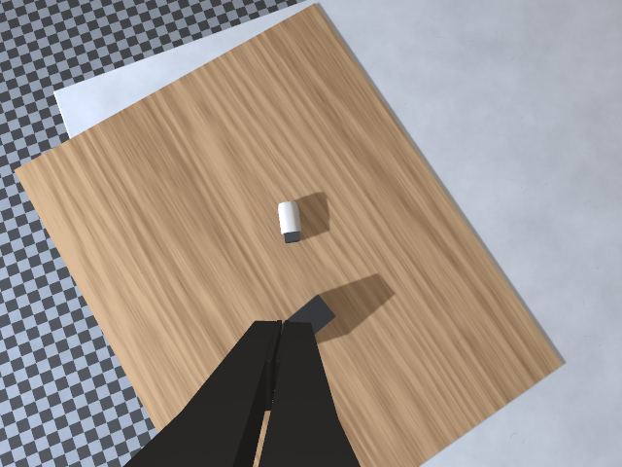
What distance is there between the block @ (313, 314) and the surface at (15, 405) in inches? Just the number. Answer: 54.7
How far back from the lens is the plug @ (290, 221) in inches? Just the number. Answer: 18.1
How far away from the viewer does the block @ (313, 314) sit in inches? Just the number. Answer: 17.0
